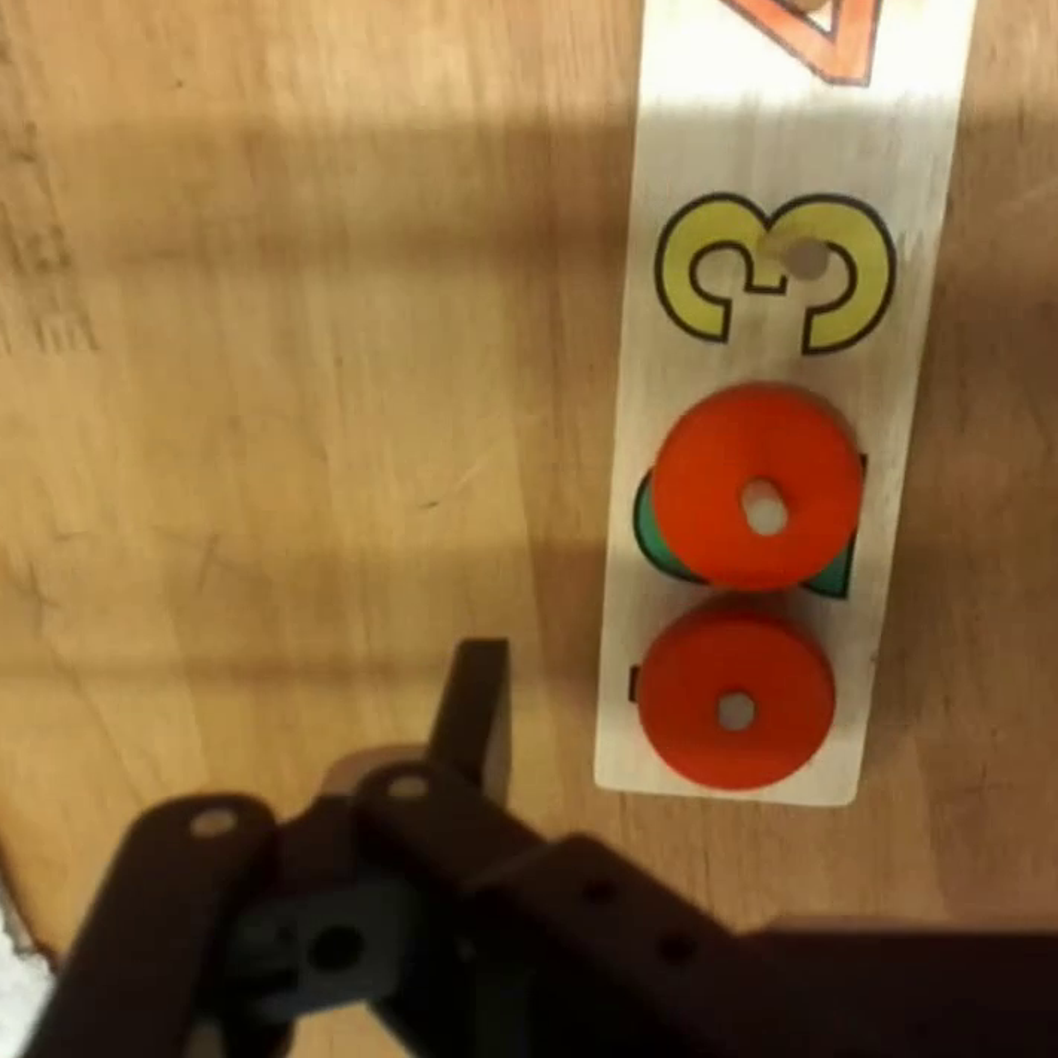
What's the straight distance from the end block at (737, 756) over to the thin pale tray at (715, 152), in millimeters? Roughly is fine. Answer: Straight line: 111 mm.
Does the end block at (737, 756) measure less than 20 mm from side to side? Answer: Nope
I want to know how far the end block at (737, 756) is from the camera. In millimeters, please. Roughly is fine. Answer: 206 mm.
